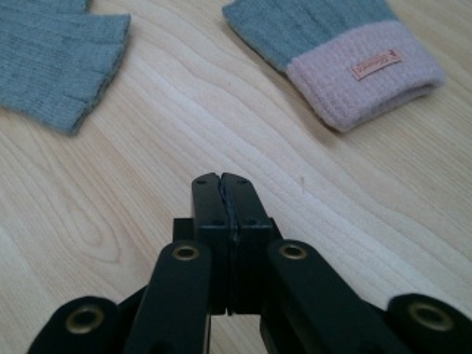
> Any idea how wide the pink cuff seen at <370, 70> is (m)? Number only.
0.052
